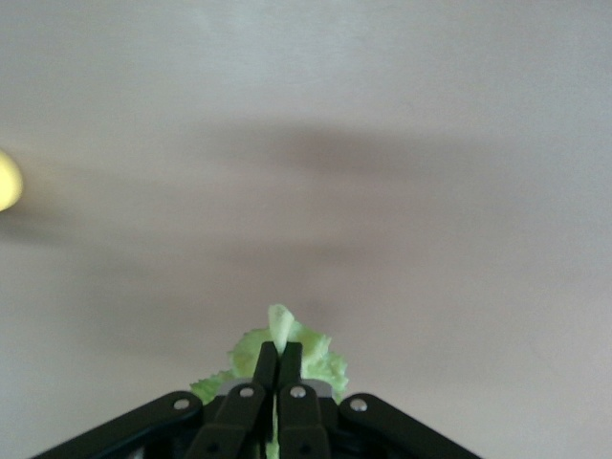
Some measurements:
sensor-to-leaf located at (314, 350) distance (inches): 6.3
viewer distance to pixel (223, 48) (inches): 11.4
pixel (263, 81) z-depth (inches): 11.8
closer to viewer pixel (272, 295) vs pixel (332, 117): pixel (332, 117)
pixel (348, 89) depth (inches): 11.8
